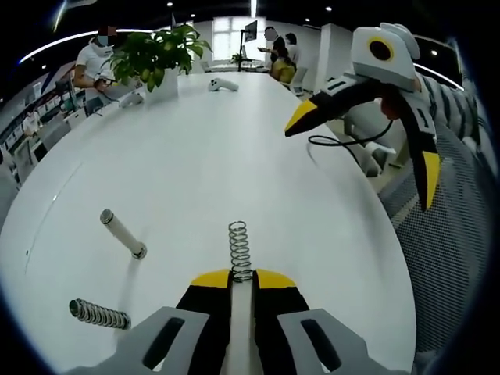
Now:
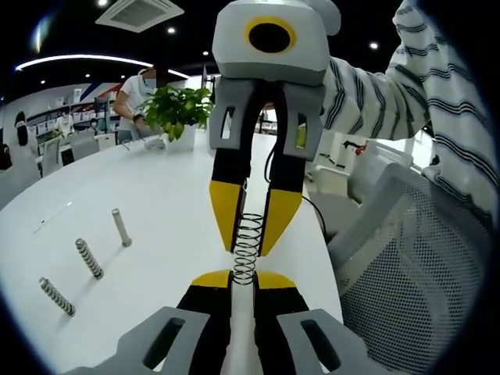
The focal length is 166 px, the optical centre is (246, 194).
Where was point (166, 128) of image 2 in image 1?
[142, 77]
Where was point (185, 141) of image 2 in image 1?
[167, 86]
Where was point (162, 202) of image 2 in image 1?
[165, 167]
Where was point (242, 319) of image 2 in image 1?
[344, 309]
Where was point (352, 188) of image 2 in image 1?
[350, 125]
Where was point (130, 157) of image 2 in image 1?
[106, 123]
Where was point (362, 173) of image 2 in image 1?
[360, 112]
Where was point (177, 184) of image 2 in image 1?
[176, 137]
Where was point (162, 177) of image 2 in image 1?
[151, 133]
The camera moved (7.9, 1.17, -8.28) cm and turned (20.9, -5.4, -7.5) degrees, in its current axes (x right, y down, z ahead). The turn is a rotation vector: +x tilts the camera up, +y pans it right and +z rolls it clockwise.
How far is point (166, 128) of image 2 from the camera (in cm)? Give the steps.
In image 1: (142, 77)
Lens distortion: too large to triangulate
Estimated depth ≈ 59.3 cm
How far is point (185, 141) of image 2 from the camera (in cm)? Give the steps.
In image 1: (167, 86)
Lens distortion: too large to triangulate
Estimated depth ≈ 70.1 cm
